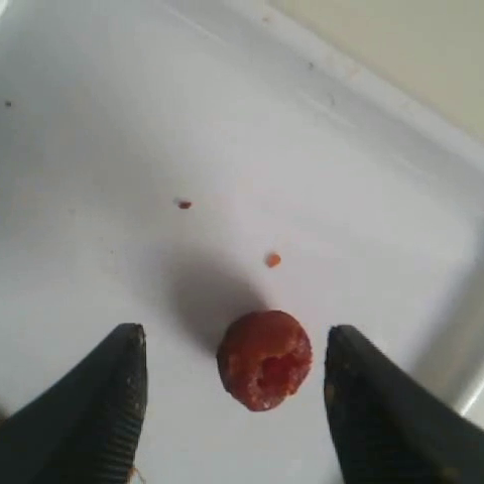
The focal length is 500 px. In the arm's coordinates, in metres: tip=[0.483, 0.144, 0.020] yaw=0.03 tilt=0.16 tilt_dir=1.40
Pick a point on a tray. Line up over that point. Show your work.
Tray: pixel (74, 116)
Going straight down, the gripper lands at: (228, 300)
Error right in the picture ~ -0.046 m
Error up in the picture ~ 0.055 m
Picture right, in the arm's axes = (cos(yaw), sin(yaw)) = (cos(0.03), sin(0.03)) = (1.000, 0.030)
Picture up, in the arm's axes = (-sin(yaw), cos(yaw)) = (-0.030, 1.000)
Move = error right * picture right + error up * picture up = -0.046 * (1.000, 0.030) + 0.055 * (-0.030, 1.000) = (-0.048, 0.054) m
Target = tip + move = (0.483, 0.144) + (-0.048, 0.054) = (0.435, 0.198) m
Length of the move = sqrt((-0.048)**2 + 0.054**2) = 0.072 m
Already lined up (within 0.02 m)? 0.072 >= 0.02, so no
